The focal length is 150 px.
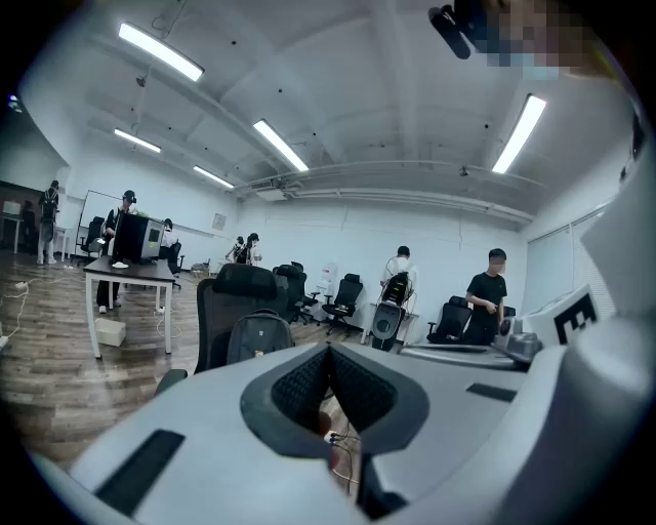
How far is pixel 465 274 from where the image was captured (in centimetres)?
247.7

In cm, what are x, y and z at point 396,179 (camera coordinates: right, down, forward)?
(161.9, -198.2, 318.6)

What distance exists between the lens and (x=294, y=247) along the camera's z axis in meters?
4.342

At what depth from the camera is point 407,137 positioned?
7.862 ft

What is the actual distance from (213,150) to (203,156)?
36.2 centimetres

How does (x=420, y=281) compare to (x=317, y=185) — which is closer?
(x=420, y=281)

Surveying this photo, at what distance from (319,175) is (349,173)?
770mm

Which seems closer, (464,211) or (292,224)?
(464,211)

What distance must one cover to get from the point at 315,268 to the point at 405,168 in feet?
10.122

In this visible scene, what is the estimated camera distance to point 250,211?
561.8cm

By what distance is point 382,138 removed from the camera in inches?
102.98

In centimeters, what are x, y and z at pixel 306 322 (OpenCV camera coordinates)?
(-40.8, 119.1, 305.4)

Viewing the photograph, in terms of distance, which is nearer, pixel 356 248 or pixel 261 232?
pixel 356 248

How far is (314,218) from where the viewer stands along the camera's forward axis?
4204 mm

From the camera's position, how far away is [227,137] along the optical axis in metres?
2.791

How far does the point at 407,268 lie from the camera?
217.2cm

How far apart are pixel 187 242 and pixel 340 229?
537.1cm
